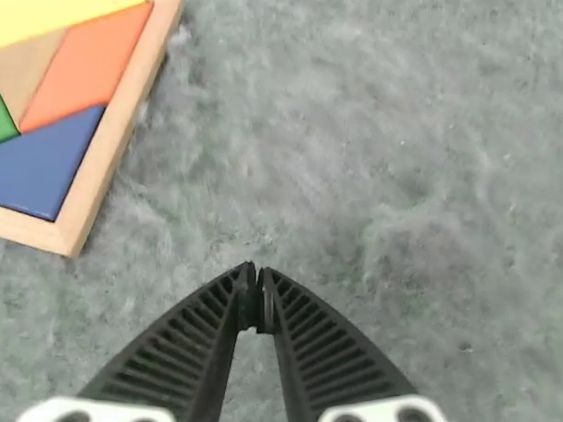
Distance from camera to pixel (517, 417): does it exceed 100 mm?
Yes.
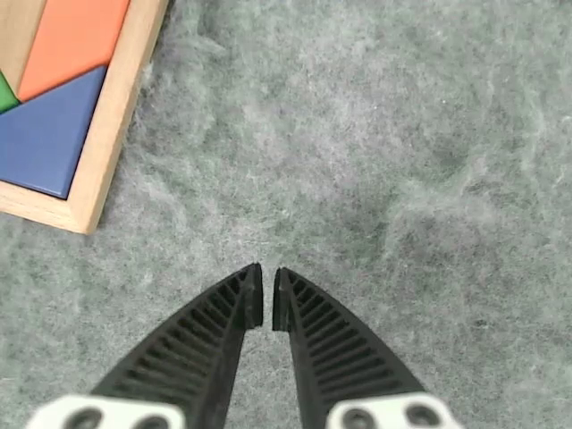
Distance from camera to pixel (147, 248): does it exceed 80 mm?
Yes.
